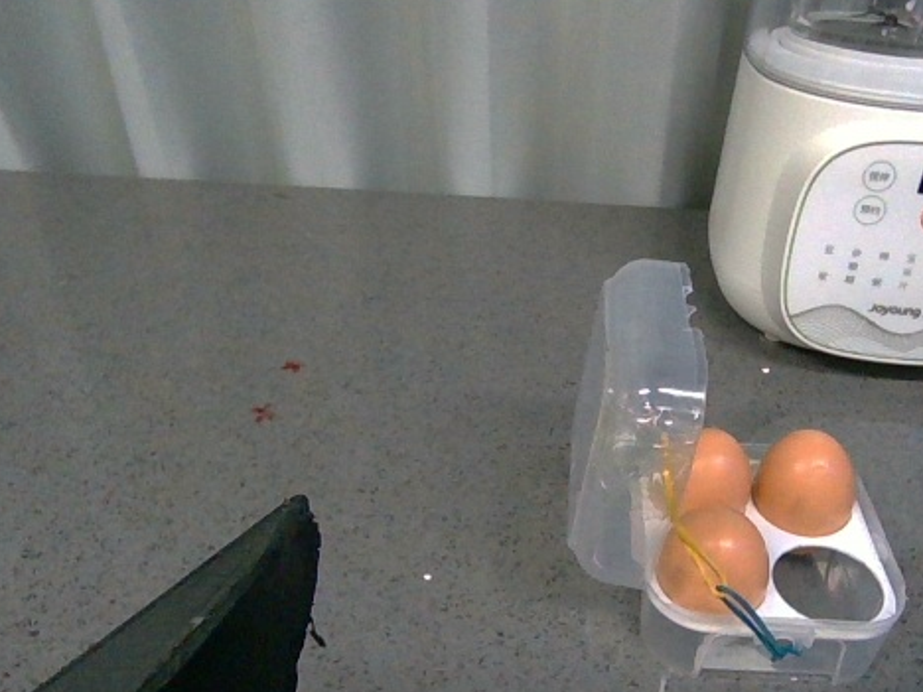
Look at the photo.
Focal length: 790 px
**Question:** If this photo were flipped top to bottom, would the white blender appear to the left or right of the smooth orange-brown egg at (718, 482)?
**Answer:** right

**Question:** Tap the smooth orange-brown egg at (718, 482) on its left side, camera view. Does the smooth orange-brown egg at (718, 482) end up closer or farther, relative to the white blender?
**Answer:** closer

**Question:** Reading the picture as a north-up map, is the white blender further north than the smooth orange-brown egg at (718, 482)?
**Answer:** yes

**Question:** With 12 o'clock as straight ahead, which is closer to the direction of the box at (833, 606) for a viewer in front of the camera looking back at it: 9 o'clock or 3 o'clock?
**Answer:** 9 o'clock

